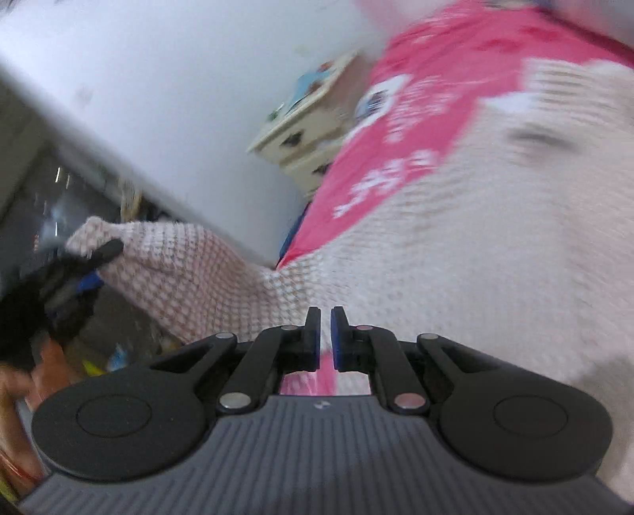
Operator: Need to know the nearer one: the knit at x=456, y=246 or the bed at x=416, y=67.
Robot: Going with the knit.
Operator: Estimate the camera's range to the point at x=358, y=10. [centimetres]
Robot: 85.7 cm from the camera.
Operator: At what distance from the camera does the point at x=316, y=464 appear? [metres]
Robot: Looks like 0.041 m.
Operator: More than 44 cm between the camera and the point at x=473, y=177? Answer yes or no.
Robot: no
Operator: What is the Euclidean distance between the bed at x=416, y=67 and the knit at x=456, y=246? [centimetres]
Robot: Around 56.4 cm, point to point.
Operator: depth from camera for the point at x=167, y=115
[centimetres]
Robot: Its depth is about 117.1 cm.
